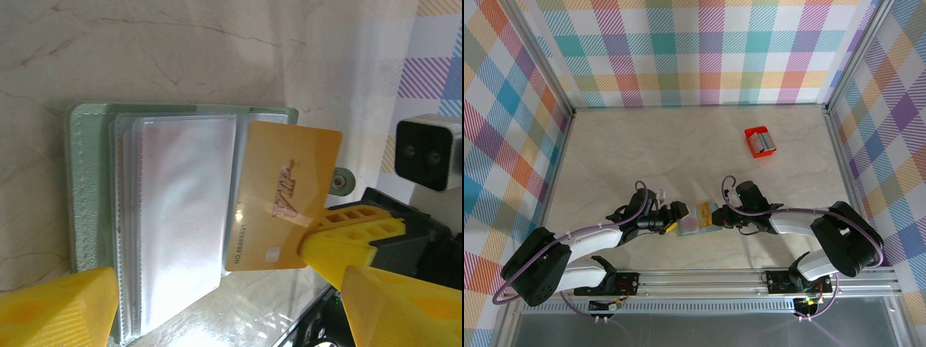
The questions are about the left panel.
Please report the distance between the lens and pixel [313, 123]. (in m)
approximately 0.255 meters

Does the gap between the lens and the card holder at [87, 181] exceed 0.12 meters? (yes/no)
no

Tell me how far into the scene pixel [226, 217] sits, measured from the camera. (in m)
approximately 0.152 meters

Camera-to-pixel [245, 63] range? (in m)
approximately 0.157 meters

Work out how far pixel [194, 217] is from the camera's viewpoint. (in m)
approximately 0.130 meters

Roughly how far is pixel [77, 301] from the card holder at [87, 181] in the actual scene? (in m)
approximately 0.038 meters

